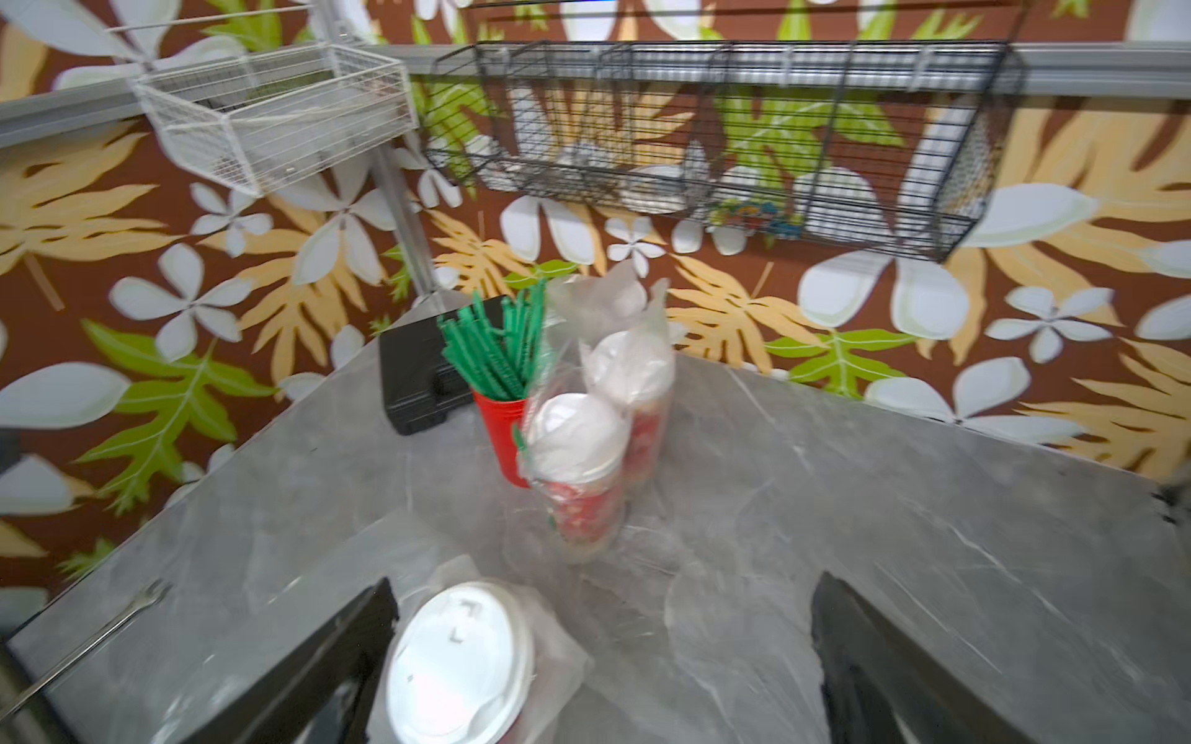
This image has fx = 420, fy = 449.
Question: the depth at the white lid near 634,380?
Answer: 413 mm

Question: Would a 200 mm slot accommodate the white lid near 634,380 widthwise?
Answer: yes

